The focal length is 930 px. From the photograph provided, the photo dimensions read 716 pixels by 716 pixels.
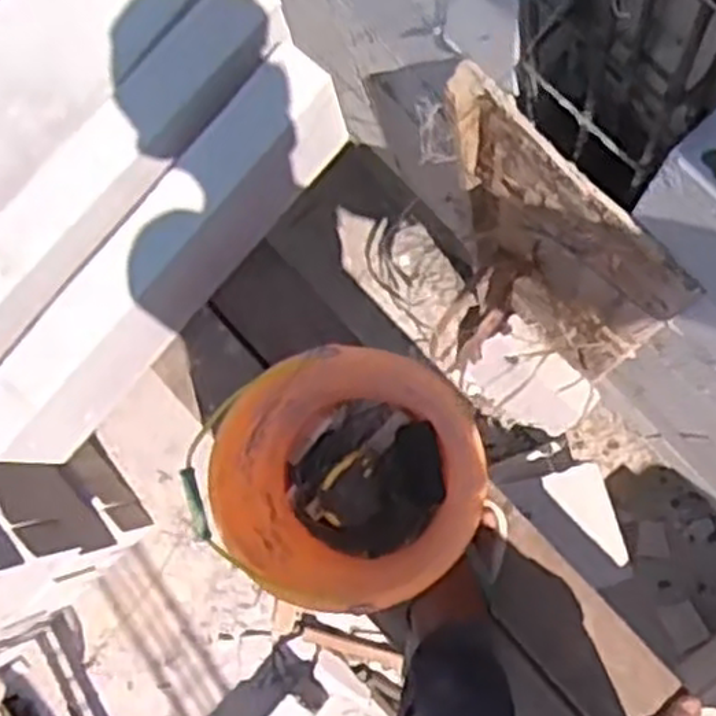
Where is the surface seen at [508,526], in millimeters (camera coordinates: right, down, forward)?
(190, 213, 1166)

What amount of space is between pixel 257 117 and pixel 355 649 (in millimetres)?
1296

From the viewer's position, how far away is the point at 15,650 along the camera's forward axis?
2.05 metres

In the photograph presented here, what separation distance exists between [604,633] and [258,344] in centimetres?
58.7

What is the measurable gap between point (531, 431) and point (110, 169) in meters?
1.15

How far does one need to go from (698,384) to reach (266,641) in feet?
3.90

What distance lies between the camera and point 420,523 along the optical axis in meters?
1.17

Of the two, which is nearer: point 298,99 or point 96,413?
point 298,99

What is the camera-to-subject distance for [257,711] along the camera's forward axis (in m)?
1.96

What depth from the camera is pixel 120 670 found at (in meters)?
2.05

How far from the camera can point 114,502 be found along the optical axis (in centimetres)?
199.5

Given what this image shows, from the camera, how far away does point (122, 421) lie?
2097 millimetres

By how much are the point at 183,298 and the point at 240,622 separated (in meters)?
1.08

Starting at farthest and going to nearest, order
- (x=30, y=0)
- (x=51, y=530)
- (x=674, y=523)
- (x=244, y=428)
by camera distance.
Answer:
(x=674, y=523) > (x=51, y=530) > (x=30, y=0) > (x=244, y=428)

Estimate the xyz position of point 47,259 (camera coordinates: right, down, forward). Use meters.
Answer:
(-0.366, -0.115, 1.092)

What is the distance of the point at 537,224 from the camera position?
1.06m

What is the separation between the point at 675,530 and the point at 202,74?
1376mm

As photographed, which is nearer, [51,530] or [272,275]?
[272,275]

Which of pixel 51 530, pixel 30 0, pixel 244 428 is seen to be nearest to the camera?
pixel 244 428

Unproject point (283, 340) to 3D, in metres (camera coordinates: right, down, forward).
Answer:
(-0.104, -0.024, 1.290)

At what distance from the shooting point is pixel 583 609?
1.16 m

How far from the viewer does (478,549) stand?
1.15m

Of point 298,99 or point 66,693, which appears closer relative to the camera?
point 298,99
